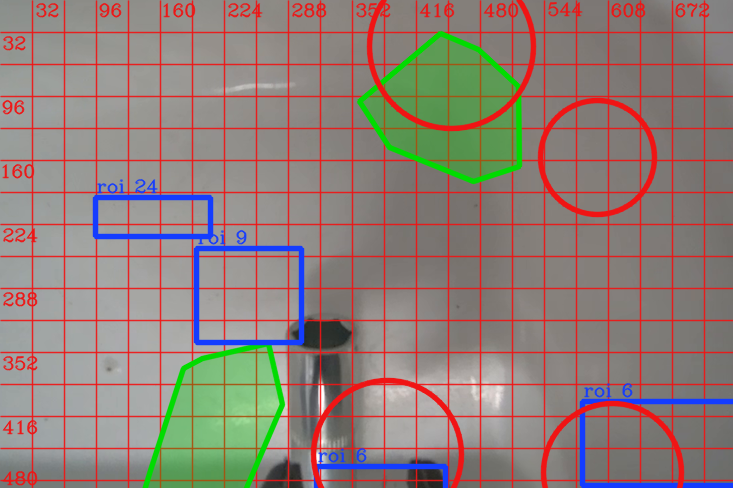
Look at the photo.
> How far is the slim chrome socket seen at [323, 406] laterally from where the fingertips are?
0.9 centimeters left
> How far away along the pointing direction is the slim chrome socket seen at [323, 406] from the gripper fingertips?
1.7 centimeters
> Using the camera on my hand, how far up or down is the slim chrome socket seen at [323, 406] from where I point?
0.4 centimeters up
